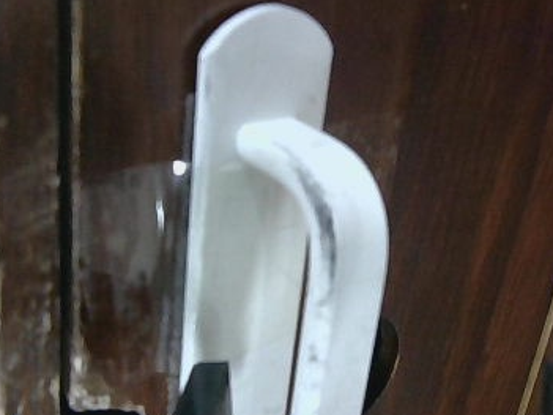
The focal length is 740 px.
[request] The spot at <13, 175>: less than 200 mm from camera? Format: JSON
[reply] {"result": true}
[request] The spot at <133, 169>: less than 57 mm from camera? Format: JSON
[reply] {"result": false}
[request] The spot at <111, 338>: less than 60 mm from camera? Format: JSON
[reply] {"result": false}
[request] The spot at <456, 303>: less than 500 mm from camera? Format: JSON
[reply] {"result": true}
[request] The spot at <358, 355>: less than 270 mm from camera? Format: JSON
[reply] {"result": true}
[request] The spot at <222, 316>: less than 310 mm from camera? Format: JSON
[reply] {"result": true}
